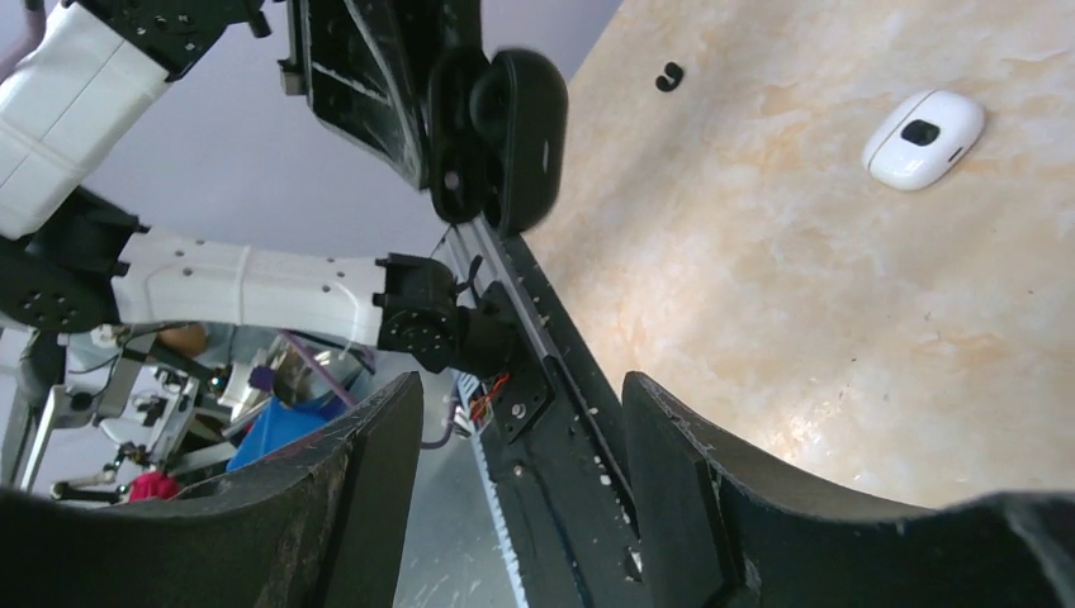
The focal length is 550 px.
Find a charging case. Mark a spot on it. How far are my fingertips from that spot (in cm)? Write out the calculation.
Where the fingertips would meet: pixel (523, 383), depth ≈ 14.9 cm
Charging case: pixel (927, 133), depth ≈ 28.4 cm
Forward = object depth - fingertip depth = 28.4 - 14.9 = 13.5 cm
Right of the fingertips ≈ 20.8 cm
Down from the fingertips ≈ -11.2 cm
Distance = √(forward² + right² + down²) = √(13.5² + 20.8² + (-11.2)²) = 27.2 cm
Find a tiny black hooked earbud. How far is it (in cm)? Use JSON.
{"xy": [669, 81], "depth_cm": 50.6}
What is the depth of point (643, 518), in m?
0.12
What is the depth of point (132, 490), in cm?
233.5
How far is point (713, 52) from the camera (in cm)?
48.2
